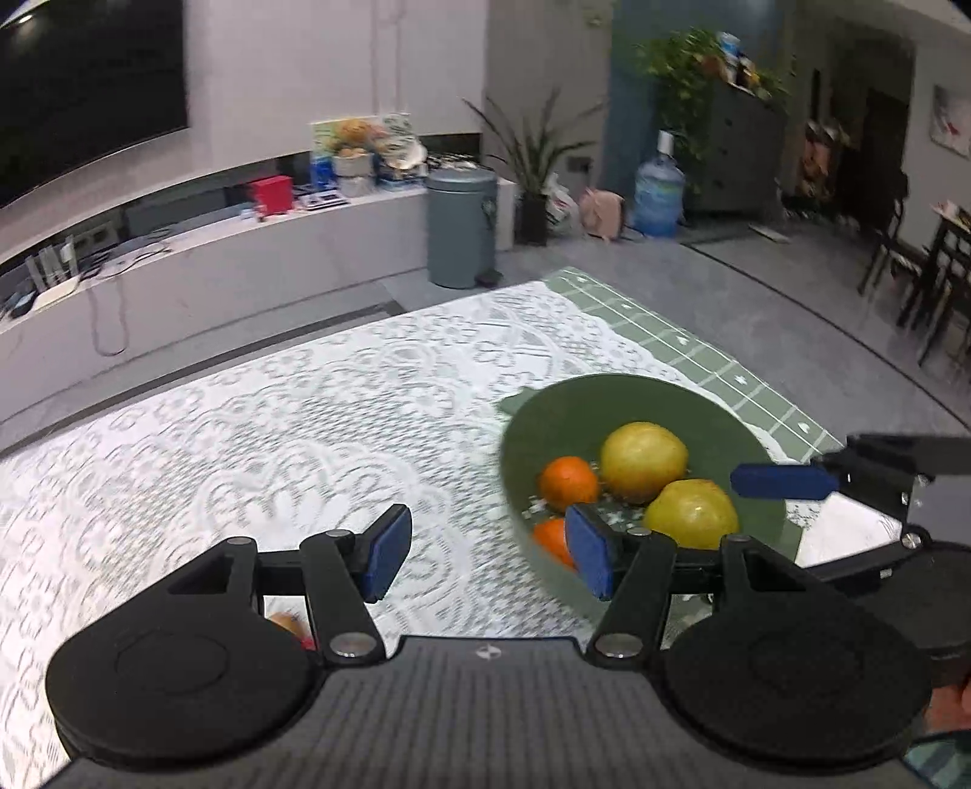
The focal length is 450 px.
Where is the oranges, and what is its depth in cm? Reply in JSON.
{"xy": [568, 483], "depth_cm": 31.4}
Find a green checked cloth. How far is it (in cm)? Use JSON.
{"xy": [698, 352], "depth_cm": 53.4}
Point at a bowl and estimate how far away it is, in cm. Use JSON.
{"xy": [565, 419], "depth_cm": 34.1}
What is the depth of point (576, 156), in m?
2.085
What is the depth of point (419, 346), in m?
0.517
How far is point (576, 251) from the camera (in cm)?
192.4
